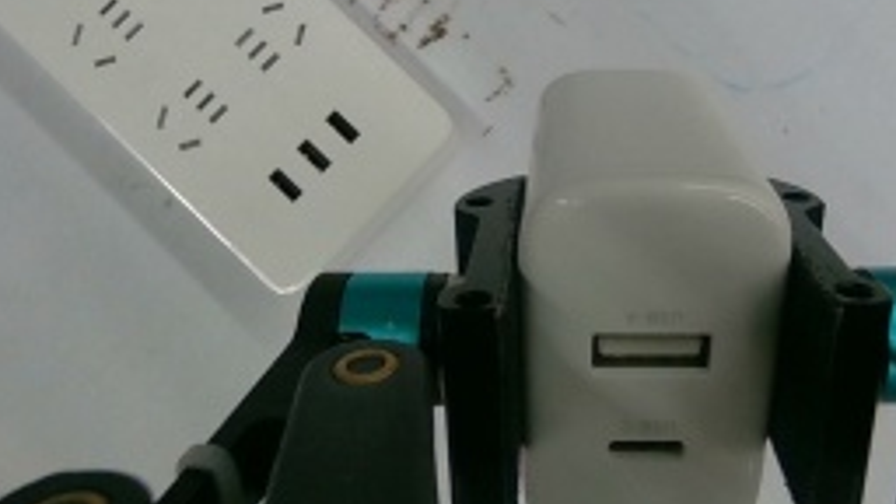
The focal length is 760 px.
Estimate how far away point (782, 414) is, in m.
0.091
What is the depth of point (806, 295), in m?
0.084
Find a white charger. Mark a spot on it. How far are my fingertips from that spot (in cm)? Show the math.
Where the fingertips would meet: at (612, 239), depth ~ 11.2 cm
White charger: at (652, 257), depth ~ 8.5 cm
Ahead = object depth - fingertip depth = 8.5 - 11.2 = -2.7 cm
Right of the fingertips ~ 0.2 cm
Down from the fingertips ~ 0.0 cm
Straight-line distance = sqrt(ahead**2 + right**2 + down**2) = sqrt((-2.7)**2 + 0.2**2 + 0.0**2) = 2.7 cm
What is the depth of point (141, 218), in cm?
28.8
